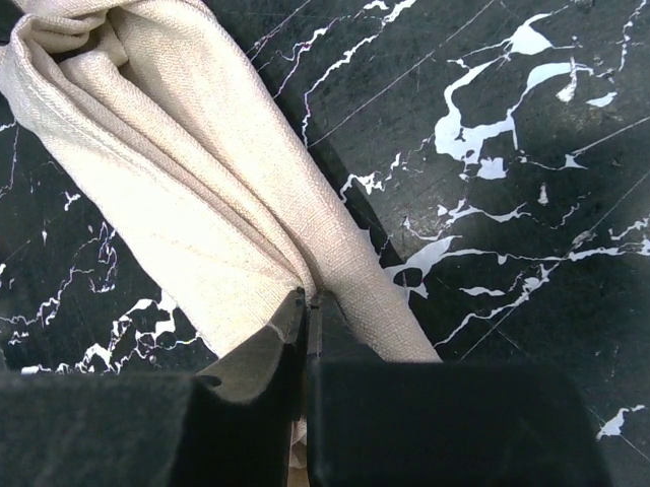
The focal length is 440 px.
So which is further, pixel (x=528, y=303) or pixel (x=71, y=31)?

Pixel (x=71, y=31)

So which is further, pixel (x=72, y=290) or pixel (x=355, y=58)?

Pixel (x=72, y=290)

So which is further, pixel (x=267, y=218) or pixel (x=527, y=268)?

Pixel (x=267, y=218)

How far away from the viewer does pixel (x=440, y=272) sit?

135mm

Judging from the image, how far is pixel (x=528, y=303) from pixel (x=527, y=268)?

10mm

